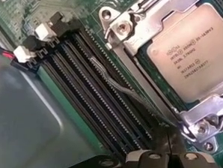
- I'm checking: the spot at pixel (215, 36) further than 30 cm from the camera?
- No.
- Of the cpu at (197, 52) and the spot at pixel (69, 141), which is a longer way from the camera? Answer in a sentence.
- The spot at pixel (69, 141) sits farther back.
- Depth reading at the spot at pixel (69, 129)? Answer in centimeters. Roughly is fine. Tell me briefly.
- Looks like 19 cm.
- camera to the spot at pixel (22, 89) distance pls
Answer in centimeters. Roughly is fine. Tell me briefly.
- Roughly 19 cm from the viewpoint.
- Which of the spot at pixel (18, 34) or the spot at pixel (167, 1) is the shorter distance from the camera? Tell me briefly.
- The spot at pixel (167, 1), by the look of it.
- the depth at the spot at pixel (43, 118)? Answer in centimeters. Roughly is fine. Answer in a sentence.
- The depth is 18 cm.
- distance the cpu at (197, 52) and the spot at pixel (69, 141)
Answer in centimeters. Roughly is fine. Tell me briefly.
- Around 10 cm.
